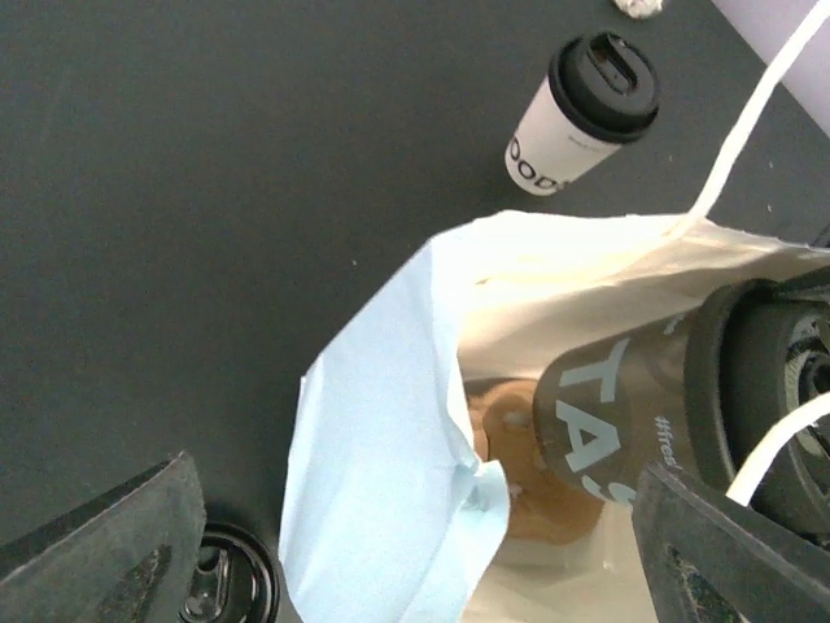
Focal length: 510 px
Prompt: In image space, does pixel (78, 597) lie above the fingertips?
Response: No

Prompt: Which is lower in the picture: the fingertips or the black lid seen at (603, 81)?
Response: The fingertips

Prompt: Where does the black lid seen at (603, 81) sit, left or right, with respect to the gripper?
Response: Right

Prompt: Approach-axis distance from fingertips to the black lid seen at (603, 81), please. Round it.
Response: Around 31 centimeters

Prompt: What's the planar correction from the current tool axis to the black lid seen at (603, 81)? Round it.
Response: Right 12 centimeters, then up 7 centimeters

